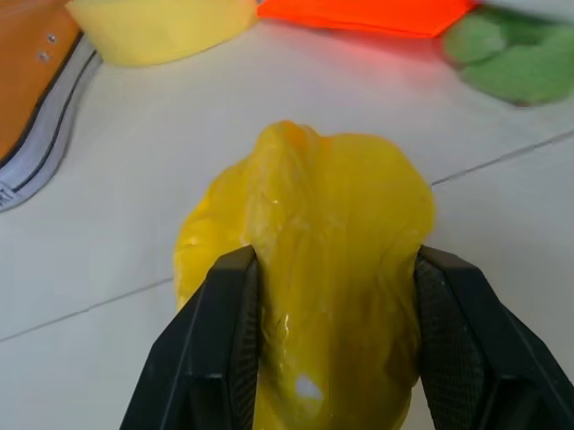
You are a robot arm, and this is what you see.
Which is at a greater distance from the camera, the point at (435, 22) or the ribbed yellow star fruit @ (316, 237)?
The point at (435, 22).
